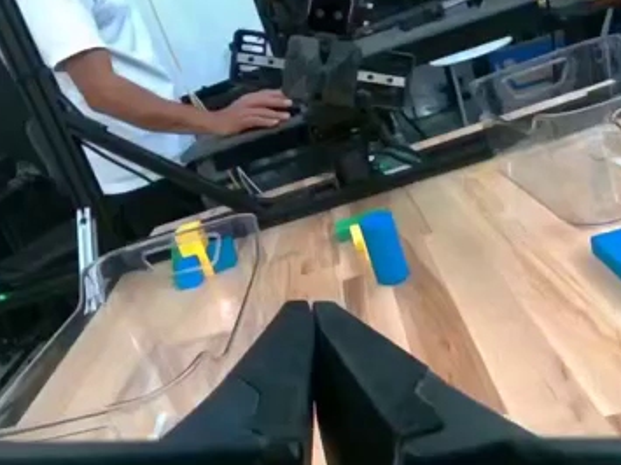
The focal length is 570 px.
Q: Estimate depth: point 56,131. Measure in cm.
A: 70.7 cm or so.
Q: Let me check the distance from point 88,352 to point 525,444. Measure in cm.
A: My estimate is 62.0 cm.
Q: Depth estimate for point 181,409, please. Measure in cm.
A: Around 44.0 cm.
